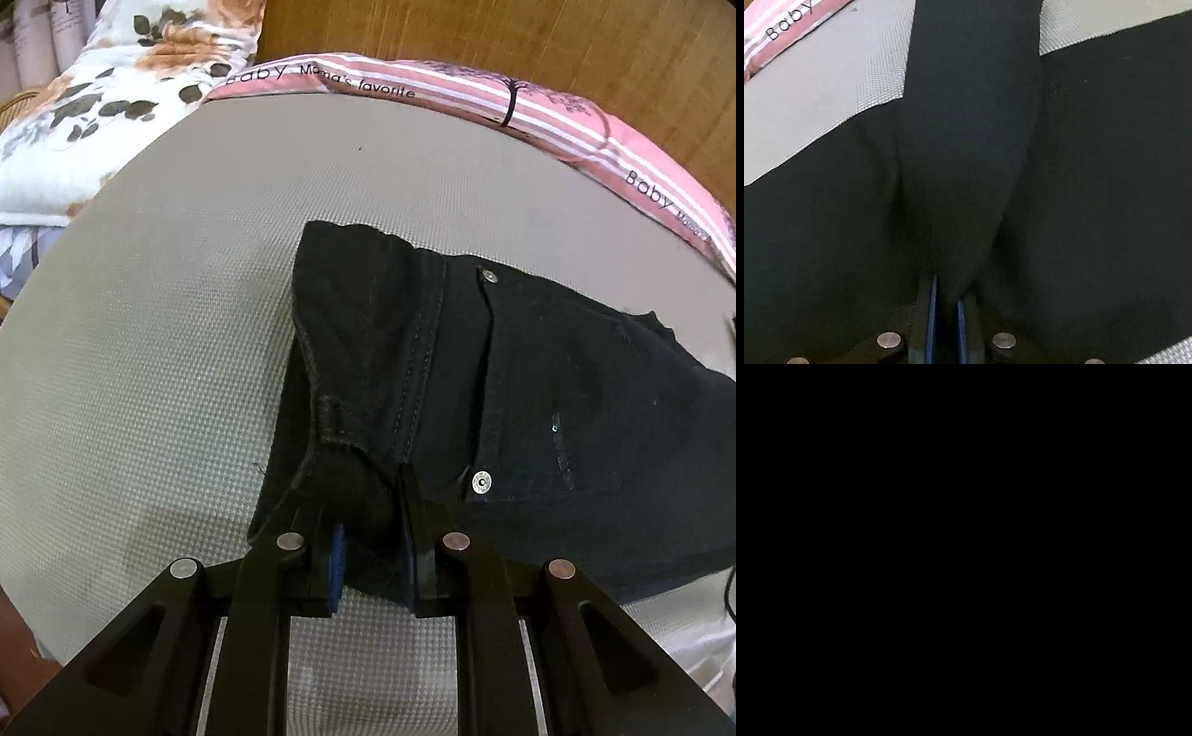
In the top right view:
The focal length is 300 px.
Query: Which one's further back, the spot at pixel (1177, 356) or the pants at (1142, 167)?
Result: pants at (1142, 167)
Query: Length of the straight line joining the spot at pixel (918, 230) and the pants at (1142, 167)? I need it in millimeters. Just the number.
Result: 115
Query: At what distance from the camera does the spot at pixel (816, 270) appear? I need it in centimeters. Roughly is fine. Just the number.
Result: 15
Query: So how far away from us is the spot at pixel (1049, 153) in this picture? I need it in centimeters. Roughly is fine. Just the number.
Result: 15
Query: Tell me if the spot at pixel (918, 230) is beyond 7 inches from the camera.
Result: no
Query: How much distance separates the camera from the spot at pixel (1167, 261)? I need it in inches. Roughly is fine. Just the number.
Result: 4
